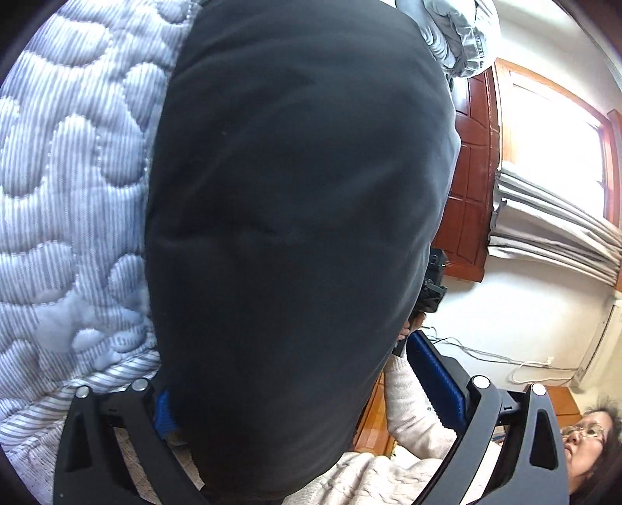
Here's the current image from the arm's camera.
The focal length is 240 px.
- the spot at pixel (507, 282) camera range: 114.4 cm
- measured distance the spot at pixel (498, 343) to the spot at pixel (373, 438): 106.8 cm
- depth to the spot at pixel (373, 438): 89.9 cm
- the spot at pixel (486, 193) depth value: 109.4 cm
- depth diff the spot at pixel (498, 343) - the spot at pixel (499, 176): 18.8 cm
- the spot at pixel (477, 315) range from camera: 124.7 cm
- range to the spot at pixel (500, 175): 98.6 cm
